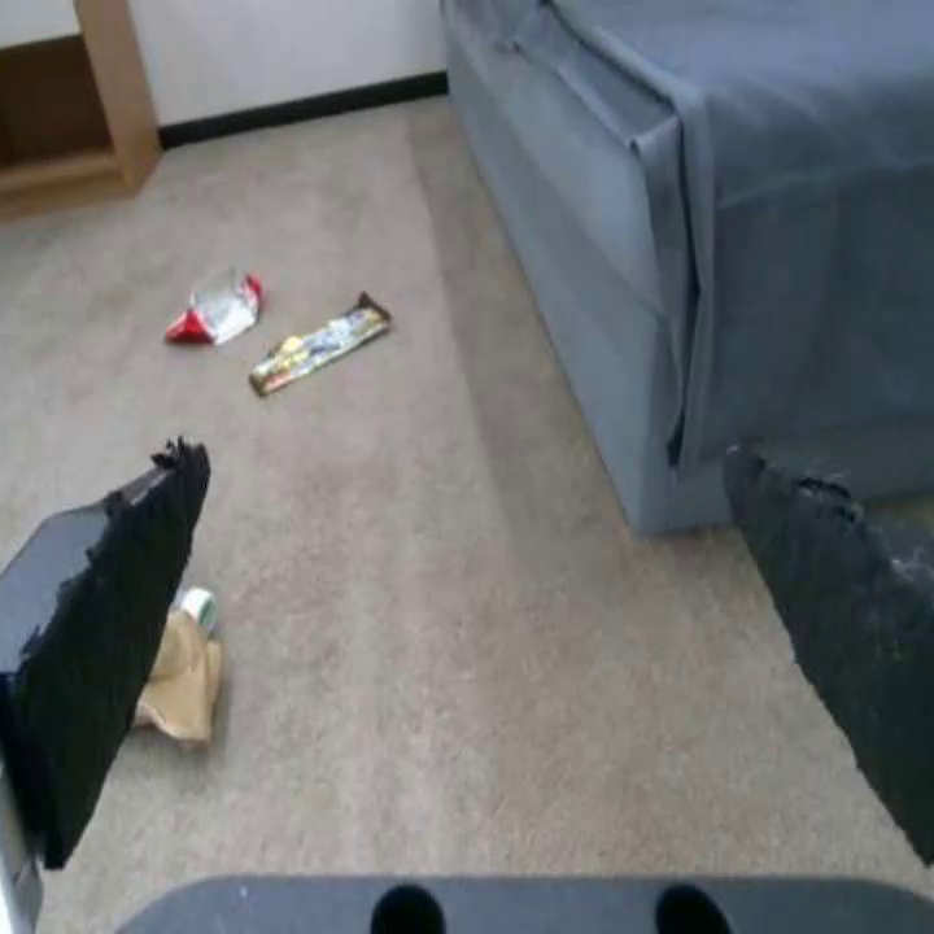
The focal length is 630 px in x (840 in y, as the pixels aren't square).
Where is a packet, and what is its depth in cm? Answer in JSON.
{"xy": [214, 309], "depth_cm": 96.6}
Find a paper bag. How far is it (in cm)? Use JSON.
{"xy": [179, 677], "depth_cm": 49.4}
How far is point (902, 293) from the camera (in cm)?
42.6
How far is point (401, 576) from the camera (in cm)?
60.0
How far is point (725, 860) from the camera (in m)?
0.405
